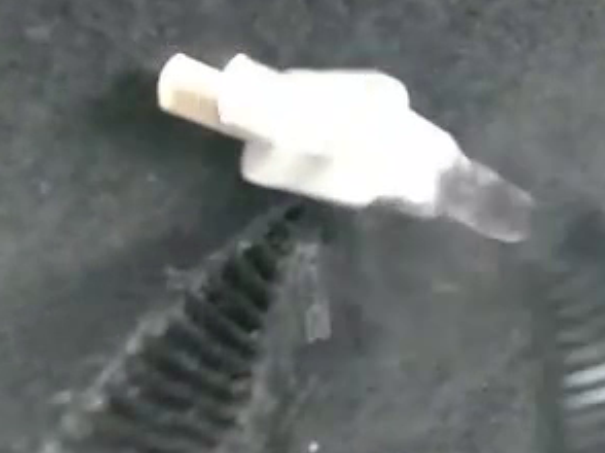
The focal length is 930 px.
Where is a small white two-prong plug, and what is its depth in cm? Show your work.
Pixel: (326, 136)
Edges: (334, 202), (363, 71)
Apparent span = sqrt((363 - 334)^2 + (202 - 71)^2) = 134 px
Real span: about 1.6 cm
Depth = focal length * real span / apparent span = 930 * 1.6 / 134 = 11.1 cm
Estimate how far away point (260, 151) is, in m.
0.112
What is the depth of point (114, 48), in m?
0.109
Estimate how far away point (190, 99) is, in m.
0.112
